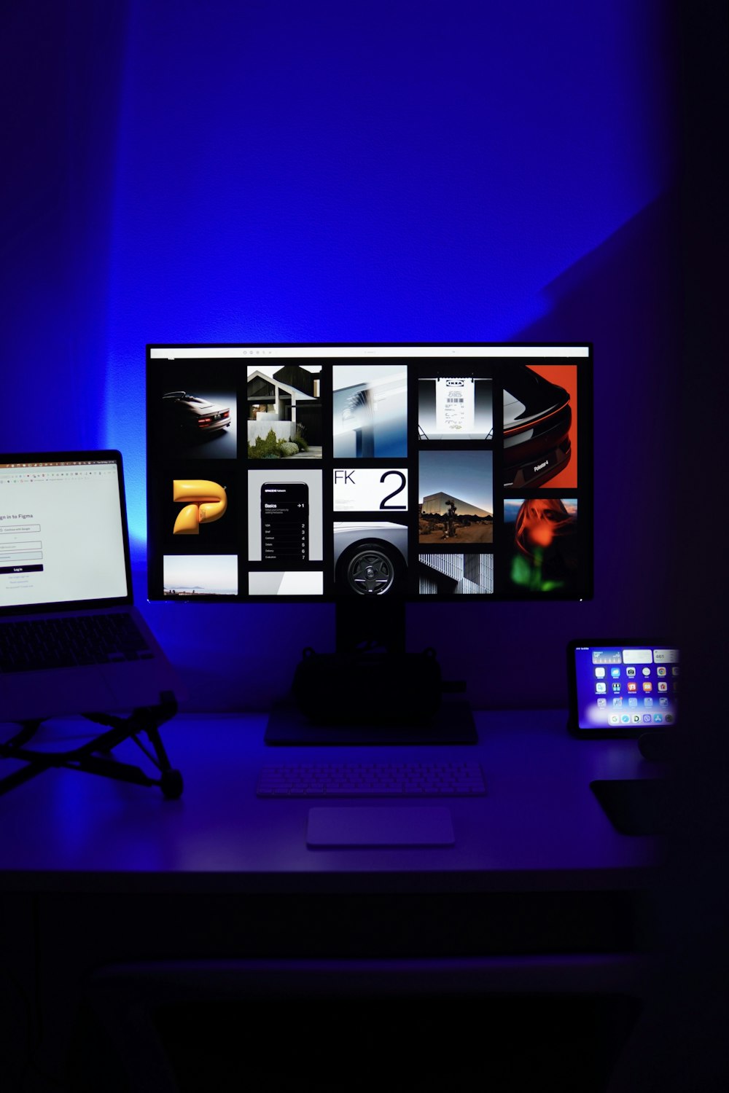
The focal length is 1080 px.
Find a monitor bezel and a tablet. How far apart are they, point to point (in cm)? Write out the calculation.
Monitor bezel: at (407, 358), depth ≈ 145.6 cm
Tablet: at (622, 686), depth ≈ 146.6 cm
Gap across the image ≈ 53.0 cm
Depth gap = 146.6 - 145.6 = 1.0 cm
Straight-line distance = √(gap across the image² + depth gap²) = √(53.0² + 1.0²) = 53.0 cm
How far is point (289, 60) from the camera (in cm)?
154.1
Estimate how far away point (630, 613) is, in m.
1.61
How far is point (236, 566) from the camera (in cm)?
148.2
